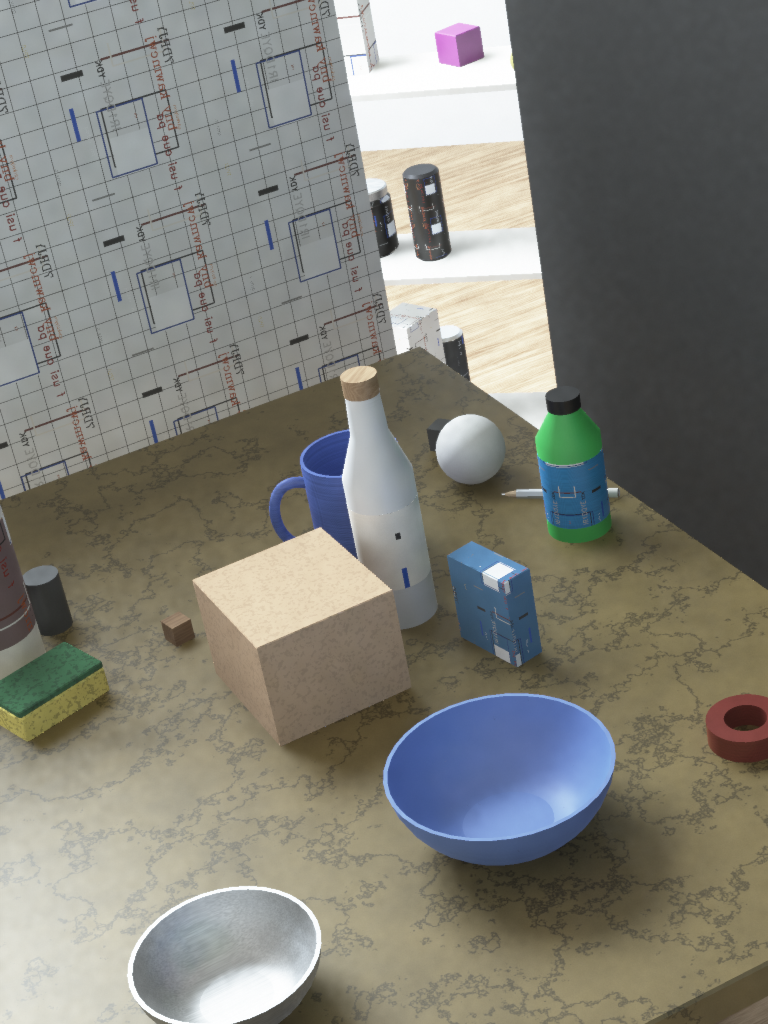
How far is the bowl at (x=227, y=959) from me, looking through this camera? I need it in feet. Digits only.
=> 4.3
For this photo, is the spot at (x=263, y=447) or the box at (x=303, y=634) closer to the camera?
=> box at (x=303, y=634)
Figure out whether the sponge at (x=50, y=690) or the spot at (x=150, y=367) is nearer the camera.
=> sponge at (x=50, y=690)
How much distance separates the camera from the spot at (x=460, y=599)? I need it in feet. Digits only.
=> 5.2
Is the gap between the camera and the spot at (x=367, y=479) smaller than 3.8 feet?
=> nope
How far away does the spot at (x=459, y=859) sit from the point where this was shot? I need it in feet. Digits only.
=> 4.3
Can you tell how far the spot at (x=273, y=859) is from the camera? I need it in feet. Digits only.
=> 4.6
